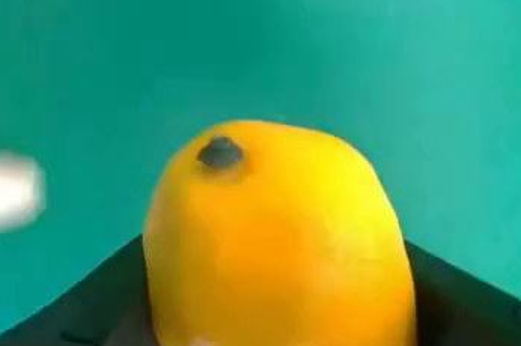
How far am I from the yellow-orange oval fruit at pixel [276, 274], measured at the fingertips, in inches?
Answer:
~1.5 inches
